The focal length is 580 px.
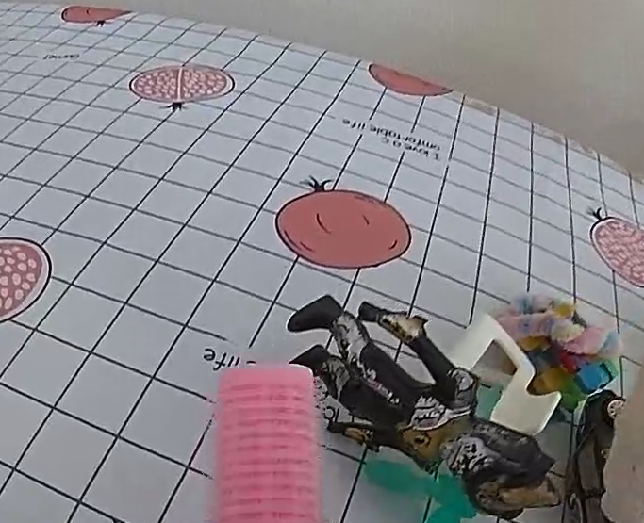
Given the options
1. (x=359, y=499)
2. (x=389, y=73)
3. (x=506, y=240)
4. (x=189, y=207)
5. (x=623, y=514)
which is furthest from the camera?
(x=389, y=73)

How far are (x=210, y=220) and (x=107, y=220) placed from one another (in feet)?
0.172

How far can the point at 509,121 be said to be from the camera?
1.445 ft

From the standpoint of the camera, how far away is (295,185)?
0.324 m

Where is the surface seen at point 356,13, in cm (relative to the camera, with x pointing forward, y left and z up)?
(51.5, -3.7, 23.7)

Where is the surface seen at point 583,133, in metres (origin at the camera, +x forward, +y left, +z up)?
(0.511, -0.249, 0.134)

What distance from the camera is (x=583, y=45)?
1.519 ft

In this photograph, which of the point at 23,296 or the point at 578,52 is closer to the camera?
the point at 23,296

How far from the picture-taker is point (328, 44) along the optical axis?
1.772 ft

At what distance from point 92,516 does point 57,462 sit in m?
0.026

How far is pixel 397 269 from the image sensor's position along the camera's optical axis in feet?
0.948

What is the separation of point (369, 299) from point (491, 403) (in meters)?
0.083

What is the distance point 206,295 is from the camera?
0.834 feet

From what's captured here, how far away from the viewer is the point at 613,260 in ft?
1.117

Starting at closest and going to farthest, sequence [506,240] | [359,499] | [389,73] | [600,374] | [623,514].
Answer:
[623,514], [359,499], [600,374], [506,240], [389,73]

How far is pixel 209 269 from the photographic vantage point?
266mm

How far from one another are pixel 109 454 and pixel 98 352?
0.048m

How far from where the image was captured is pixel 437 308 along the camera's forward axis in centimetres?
27.4

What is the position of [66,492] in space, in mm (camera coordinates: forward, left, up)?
(177, 90, -78)

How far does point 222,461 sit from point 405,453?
93mm

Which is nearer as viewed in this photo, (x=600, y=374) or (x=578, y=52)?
(x=600, y=374)

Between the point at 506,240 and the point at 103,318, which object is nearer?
the point at 103,318

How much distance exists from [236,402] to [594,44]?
1.609ft
